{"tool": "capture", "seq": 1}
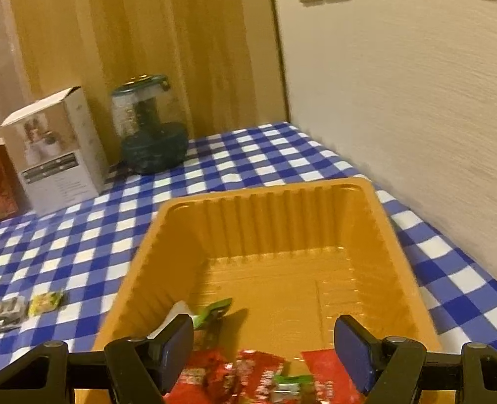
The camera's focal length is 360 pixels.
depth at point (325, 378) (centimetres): 20.8
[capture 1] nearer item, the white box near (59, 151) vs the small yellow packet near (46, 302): small yellow packet
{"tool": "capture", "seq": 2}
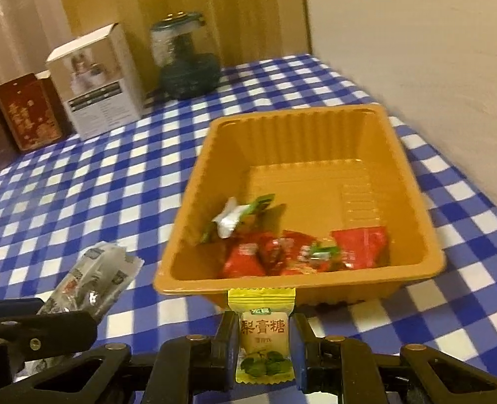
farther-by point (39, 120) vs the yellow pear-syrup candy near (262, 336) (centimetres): 52.7
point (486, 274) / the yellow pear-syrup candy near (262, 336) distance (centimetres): 25.8
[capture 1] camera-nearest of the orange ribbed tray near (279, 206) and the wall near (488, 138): wall
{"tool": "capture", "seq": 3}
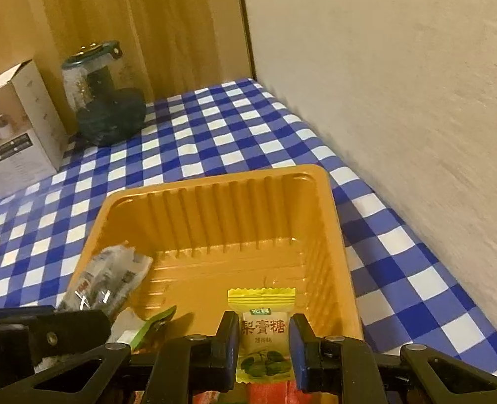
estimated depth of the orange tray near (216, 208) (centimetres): 34.8
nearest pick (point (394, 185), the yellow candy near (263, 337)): yellow candy near (263, 337)
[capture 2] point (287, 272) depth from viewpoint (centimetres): 30.7
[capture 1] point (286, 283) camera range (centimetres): 33.9
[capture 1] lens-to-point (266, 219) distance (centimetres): 37.3
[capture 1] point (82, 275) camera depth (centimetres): 40.9
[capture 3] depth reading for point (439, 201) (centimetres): 28.3
